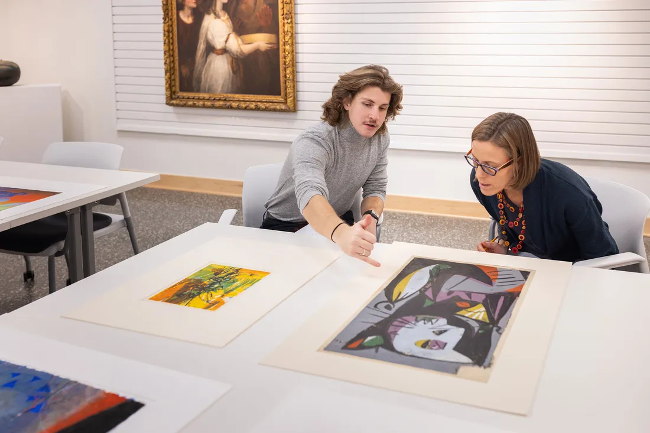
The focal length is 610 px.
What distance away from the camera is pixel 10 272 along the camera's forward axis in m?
3.73

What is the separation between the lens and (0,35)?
6.15 metres

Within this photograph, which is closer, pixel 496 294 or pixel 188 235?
pixel 496 294

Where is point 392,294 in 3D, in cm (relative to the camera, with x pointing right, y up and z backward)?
(16, -19, -150)

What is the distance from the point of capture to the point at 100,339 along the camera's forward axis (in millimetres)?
1275

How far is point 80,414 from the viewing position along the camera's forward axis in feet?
3.32

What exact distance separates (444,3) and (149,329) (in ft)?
12.9

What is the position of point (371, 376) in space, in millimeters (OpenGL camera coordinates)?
(86, -292, -1120)

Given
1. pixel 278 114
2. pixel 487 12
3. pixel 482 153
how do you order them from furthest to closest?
pixel 278 114
pixel 487 12
pixel 482 153

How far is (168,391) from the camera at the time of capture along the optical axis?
1.08 metres

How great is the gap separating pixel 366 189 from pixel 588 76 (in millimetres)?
2628

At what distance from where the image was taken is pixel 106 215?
3.20 metres

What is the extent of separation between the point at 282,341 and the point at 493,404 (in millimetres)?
438

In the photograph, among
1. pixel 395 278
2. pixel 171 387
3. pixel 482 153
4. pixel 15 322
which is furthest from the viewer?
pixel 482 153

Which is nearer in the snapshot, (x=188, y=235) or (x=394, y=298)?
(x=394, y=298)

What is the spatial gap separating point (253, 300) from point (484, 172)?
0.89 m

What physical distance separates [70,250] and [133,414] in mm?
1815

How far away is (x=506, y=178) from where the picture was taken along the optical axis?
6.41 ft

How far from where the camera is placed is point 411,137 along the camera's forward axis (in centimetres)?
491

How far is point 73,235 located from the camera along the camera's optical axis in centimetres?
261

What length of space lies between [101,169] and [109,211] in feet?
6.70

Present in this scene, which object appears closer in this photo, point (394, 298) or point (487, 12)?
point (394, 298)

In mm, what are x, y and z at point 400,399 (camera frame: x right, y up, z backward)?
(130, -313, -1052)
